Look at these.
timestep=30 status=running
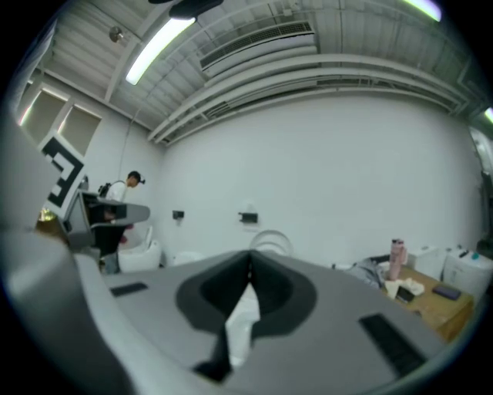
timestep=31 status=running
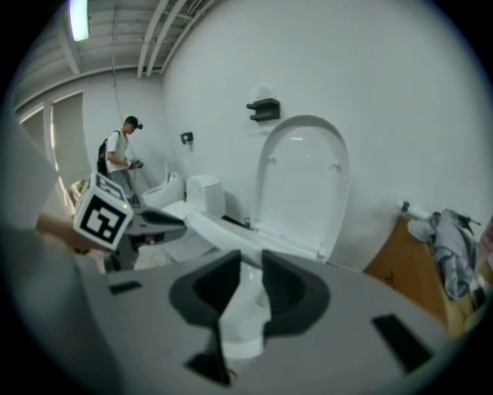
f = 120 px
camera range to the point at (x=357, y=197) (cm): 45.8
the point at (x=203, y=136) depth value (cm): 112.7
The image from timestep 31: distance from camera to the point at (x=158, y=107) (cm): 162.4
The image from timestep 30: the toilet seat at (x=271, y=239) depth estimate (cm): 84.2
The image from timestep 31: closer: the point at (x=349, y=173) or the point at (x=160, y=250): point at (x=349, y=173)
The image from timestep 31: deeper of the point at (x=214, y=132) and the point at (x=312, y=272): point at (x=214, y=132)
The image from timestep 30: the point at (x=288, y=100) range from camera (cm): 123.6
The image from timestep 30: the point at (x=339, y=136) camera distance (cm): 90.7
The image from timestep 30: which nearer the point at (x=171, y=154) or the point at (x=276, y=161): point at (x=276, y=161)
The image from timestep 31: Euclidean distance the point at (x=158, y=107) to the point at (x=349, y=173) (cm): 301.8
